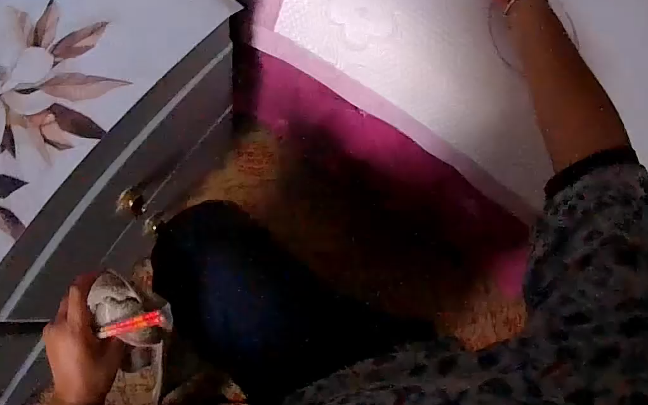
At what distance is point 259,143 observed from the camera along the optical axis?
877mm

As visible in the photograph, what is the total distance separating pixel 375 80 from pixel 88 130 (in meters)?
0.366

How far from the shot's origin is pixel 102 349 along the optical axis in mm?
312

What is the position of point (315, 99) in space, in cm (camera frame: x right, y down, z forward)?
(-1.4, -17.2, 64.1)

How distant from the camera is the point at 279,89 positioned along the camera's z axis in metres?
0.684

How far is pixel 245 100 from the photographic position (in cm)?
83.2

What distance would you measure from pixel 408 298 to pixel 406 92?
393mm

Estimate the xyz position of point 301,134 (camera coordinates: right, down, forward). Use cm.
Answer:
(-4.4, -13.3, 75.6)

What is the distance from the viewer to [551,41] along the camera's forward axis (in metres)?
0.365

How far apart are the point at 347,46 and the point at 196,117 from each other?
243 mm

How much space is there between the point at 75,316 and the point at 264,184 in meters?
0.590

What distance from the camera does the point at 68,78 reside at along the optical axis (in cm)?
35.5

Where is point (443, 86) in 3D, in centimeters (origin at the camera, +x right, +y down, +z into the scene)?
(15.8, -14.7, 47.8)

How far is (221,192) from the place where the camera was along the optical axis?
878mm

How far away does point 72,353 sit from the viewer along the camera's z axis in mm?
293

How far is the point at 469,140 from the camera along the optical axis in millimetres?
514

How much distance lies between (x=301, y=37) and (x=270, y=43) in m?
0.058
